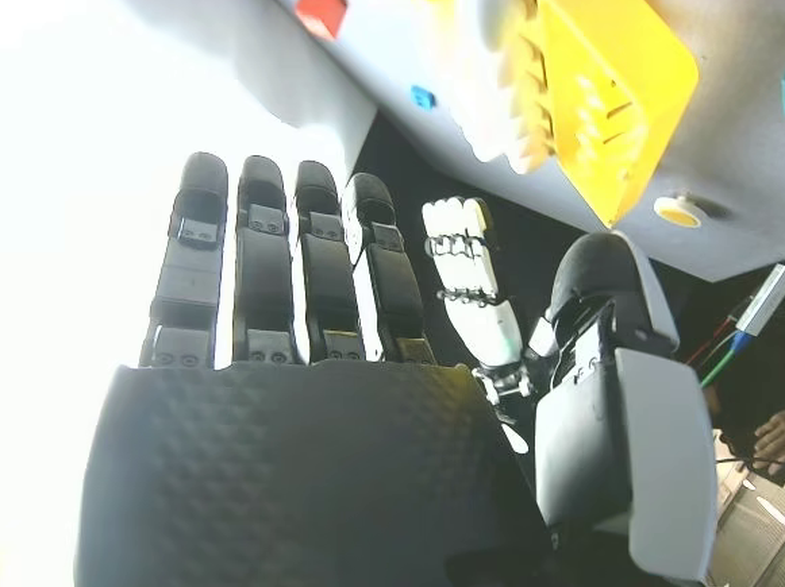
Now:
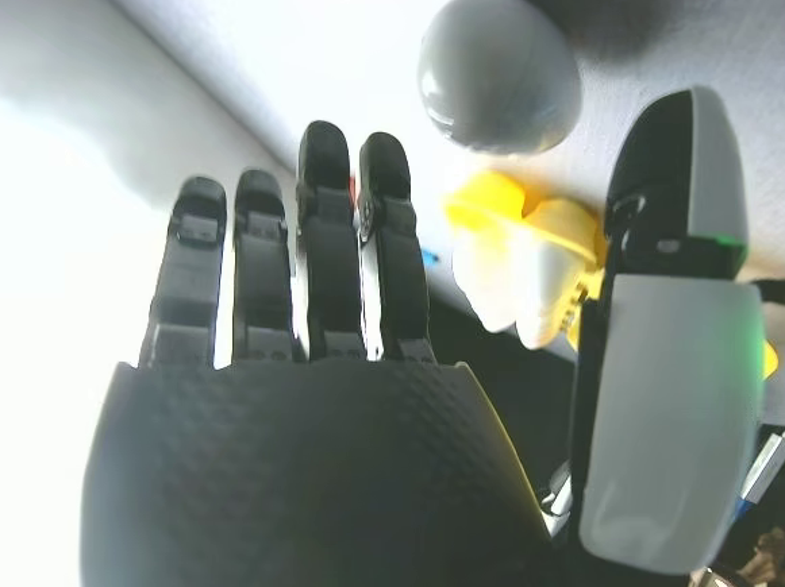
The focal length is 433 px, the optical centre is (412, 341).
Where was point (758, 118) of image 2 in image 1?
out of view
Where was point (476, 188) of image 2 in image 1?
out of view
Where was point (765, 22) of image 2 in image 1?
out of view
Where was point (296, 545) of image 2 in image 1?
on the gripper
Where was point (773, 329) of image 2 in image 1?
[736, 82]
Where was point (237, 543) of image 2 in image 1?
on the gripper
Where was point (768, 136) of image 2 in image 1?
out of view
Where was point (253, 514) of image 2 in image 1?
on the gripper
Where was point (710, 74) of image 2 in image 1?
out of view
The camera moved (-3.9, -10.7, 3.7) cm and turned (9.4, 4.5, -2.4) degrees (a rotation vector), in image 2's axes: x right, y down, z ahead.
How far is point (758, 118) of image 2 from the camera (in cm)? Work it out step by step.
In image 1: out of view, so can't triangulate
Depth by eye ≈ 12.8 cm
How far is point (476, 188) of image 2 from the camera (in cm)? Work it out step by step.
In image 1: out of view, so can't triangulate
Depth by eye ≈ 24.6 cm
